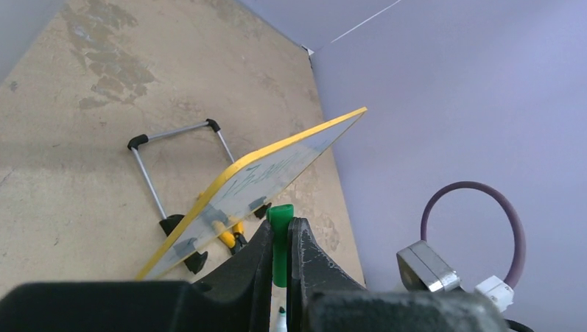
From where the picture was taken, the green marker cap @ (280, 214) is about 14 centimetres away.
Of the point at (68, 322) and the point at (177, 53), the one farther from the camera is the point at (177, 53).
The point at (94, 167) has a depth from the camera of 33 centimetres.
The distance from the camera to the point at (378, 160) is 80 centimetres.
